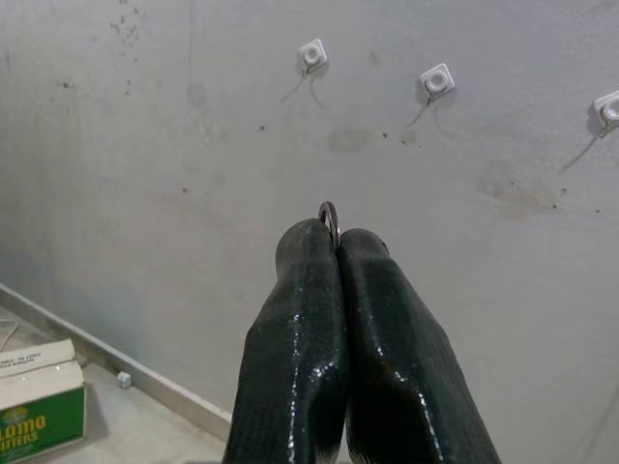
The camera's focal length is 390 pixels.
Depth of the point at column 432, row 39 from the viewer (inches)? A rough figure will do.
23 in or so.

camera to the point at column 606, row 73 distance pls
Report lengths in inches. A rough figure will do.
Roughly 20 in from the viewpoint.

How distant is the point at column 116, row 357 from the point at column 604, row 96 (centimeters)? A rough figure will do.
Somewhere around 120 cm.

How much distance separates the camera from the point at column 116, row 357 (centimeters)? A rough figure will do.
I'd say 106 cm.

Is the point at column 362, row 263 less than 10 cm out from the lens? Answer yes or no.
yes

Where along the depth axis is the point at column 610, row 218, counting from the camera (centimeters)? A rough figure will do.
It's roughly 55 cm from the lens.

